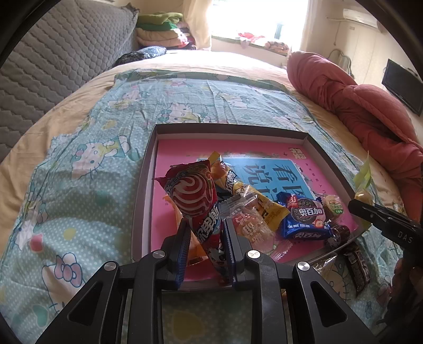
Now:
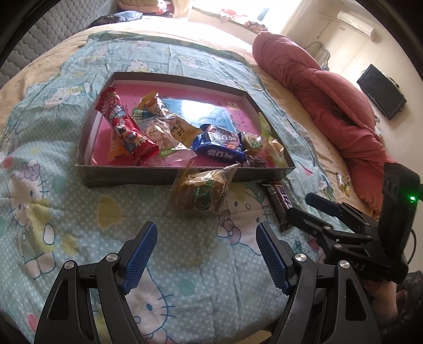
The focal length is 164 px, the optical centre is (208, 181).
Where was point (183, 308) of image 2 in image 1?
out of view
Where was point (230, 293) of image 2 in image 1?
out of view
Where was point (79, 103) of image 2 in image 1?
[117, 170]
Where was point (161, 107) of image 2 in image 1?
[232, 180]
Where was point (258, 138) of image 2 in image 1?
[337, 199]
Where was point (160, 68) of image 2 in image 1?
[207, 112]
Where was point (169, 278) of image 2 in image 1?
out of view
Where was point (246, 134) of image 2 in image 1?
[326, 197]
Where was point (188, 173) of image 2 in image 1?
hidden
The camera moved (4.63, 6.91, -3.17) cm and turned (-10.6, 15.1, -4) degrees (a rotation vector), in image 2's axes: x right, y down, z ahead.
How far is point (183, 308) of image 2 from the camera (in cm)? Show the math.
In image 1: out of view, so can't triangulate
Depth by eye: about 11.4 cm
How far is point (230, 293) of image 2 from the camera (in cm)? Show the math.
In image 1: out of view, so can't triangulate
Depth by eye: about 13.6 cm
